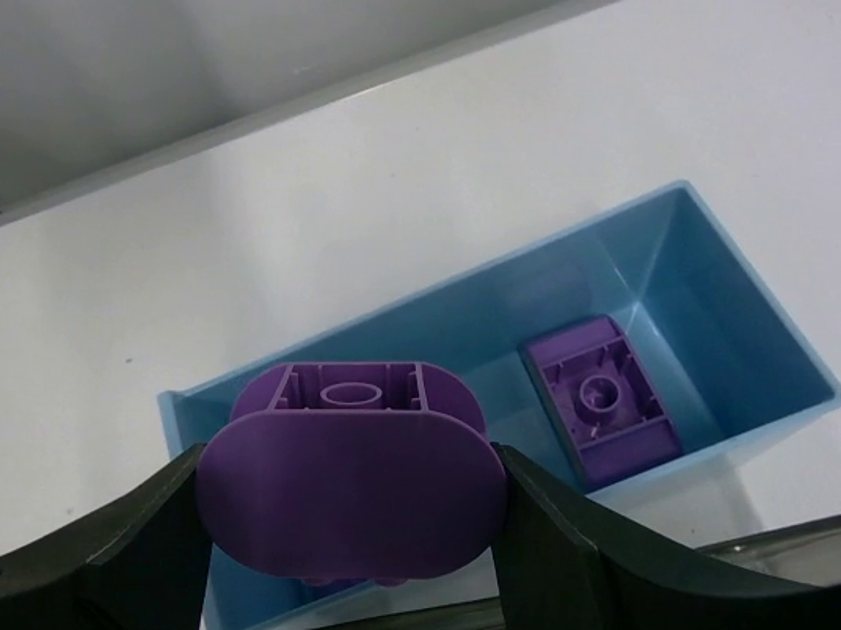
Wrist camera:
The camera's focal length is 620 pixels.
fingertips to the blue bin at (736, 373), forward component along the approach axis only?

3.9 centimeters

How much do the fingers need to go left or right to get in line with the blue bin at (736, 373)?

right 11.6 centimeters

